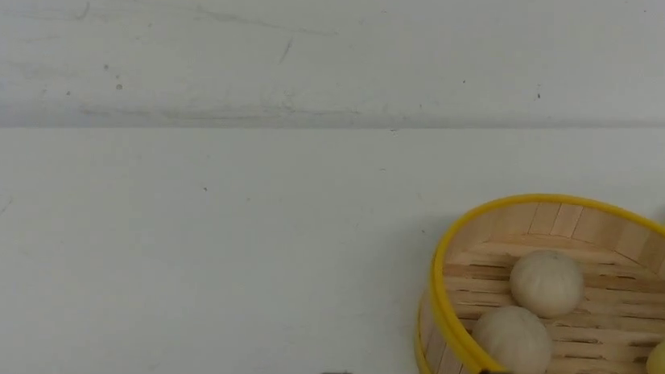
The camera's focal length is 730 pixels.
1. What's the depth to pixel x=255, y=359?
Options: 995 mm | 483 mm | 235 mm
483 mm
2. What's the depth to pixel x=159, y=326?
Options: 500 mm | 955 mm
500 mm
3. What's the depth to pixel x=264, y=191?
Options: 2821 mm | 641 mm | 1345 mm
641 mm
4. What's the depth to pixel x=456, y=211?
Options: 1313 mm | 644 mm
644 mm
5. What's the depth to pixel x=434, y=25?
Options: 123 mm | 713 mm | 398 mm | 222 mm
713 mm
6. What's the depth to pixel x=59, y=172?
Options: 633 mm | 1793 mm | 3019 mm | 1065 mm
633 mm
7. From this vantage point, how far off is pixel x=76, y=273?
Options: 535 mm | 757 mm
535 mm
